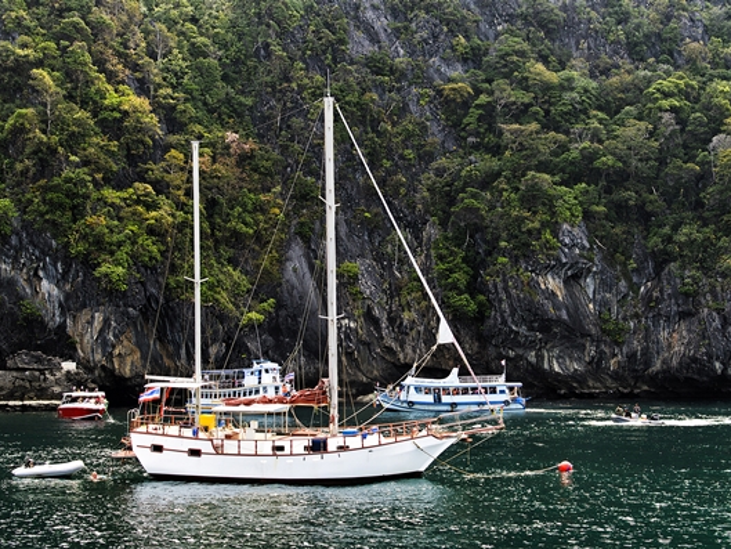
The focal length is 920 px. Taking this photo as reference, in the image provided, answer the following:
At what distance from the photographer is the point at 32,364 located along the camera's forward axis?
71.8 meters

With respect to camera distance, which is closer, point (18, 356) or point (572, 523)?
point (572, 523)

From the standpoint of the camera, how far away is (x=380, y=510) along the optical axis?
32.6 meters

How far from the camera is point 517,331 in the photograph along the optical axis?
79224 millimetres

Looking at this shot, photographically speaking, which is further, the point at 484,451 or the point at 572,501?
the point at 484,451

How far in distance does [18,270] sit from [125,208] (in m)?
9.72

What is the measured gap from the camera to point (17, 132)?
76441mm

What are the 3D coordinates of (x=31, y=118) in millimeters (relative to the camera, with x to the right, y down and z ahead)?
(-27092, -12653, 75415)

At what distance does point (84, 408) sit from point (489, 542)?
139 feet

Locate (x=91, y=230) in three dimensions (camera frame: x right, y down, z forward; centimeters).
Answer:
(-2167, -350, 7363)

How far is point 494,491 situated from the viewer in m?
36.5

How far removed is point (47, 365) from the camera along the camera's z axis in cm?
7187

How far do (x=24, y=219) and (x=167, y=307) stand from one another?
43.0ft

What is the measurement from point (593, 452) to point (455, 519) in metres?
16.5

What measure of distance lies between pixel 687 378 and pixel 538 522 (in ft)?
173

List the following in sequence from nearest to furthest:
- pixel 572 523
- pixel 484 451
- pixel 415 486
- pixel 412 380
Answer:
pixel 572 523, pixel 415 486, pixel 484 451, pixel 412 380

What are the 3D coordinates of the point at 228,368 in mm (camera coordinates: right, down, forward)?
(-11627, 7990, 78837)

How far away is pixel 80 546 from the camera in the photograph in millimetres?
28310

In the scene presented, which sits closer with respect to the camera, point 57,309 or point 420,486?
point 420,486

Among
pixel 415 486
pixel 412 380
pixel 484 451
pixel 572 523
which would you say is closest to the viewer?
pixel 572 523

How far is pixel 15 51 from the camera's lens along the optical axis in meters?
78.8

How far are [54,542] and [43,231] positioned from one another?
159ft

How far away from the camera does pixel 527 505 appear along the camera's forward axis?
111ft
